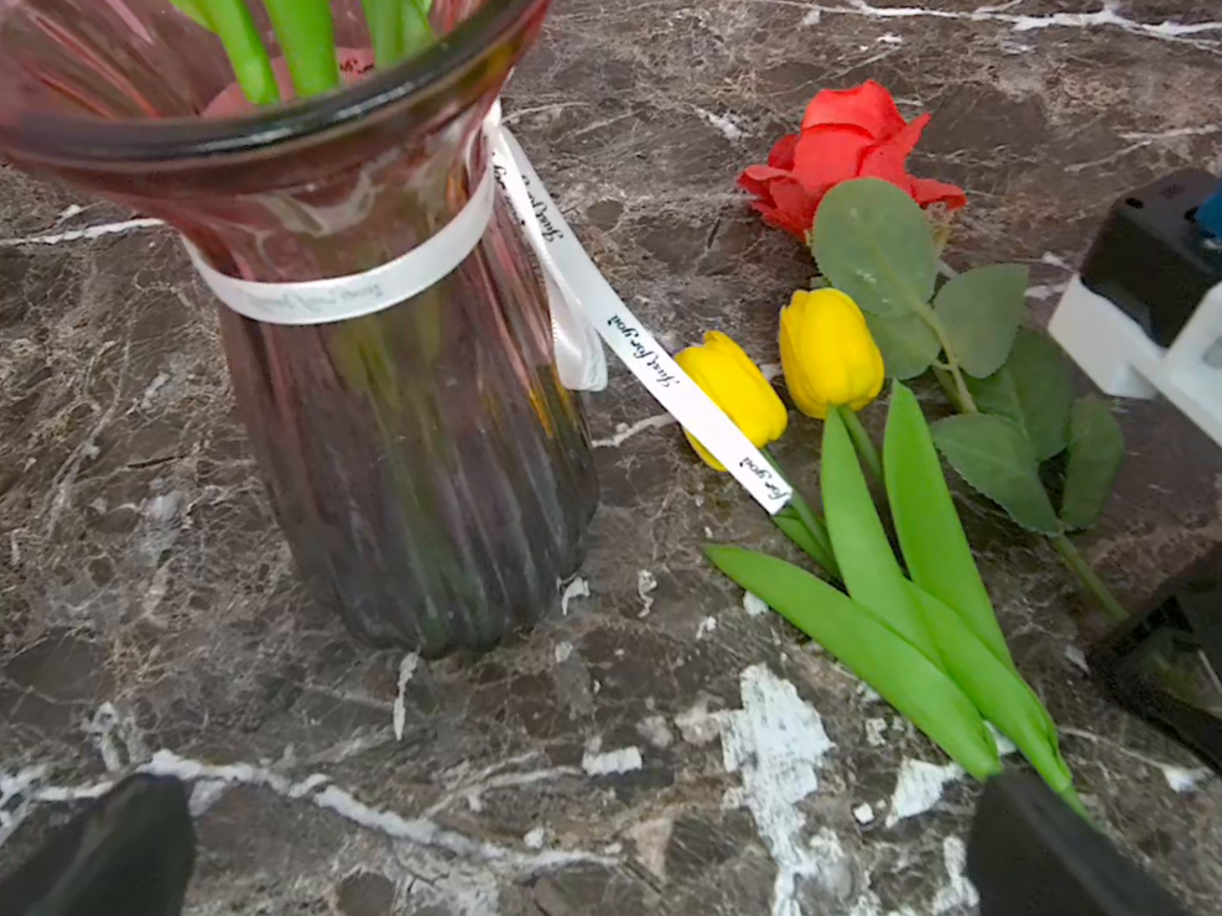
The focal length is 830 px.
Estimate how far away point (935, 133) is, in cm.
39.8
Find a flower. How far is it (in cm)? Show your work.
Pixel: (853, 139)
Edge pixels: (739, 179), (915, 143)
Size in pixels = √((915 - 739)² + (179 - 143)²) = 180 px
Actual size ≈ 7.3 cm
Distance from the camera = focal length · actual size / size in pixels = 830 · 7.3 / 180 = 33.7 cm
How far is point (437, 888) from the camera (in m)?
0.242
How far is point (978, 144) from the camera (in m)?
0.394
